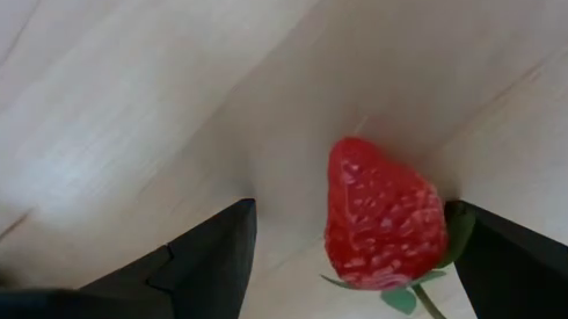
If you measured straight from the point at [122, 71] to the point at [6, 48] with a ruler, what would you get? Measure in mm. 29mm
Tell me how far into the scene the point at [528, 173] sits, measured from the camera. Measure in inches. That's 3.8in.
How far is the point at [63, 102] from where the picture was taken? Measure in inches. 4.0in, roughly.
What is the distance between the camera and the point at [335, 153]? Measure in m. Approximately 0.095m.
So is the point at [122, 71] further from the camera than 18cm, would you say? no
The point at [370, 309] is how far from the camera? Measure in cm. 12.4cm or so.
